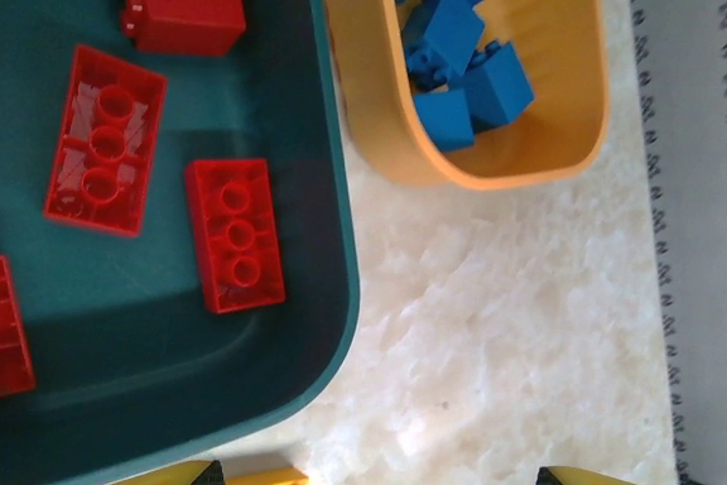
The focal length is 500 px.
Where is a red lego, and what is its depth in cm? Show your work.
Position in the image: (114, 104)
Edge pixels: (90, 227), (123, 61)
Size in the image = sqrt((123 - 90)^2 + (227 - 61)^2) = 169 px
Real size ≈ 6.4 cm
Distance = focal length * real size / size in the image = 500 * 6.4 / 169 = 18.9 cm
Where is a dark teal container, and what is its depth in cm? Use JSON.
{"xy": [150, 379], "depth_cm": 21.6}
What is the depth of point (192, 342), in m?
0.227
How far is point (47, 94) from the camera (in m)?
0.192
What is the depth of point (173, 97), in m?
0.219
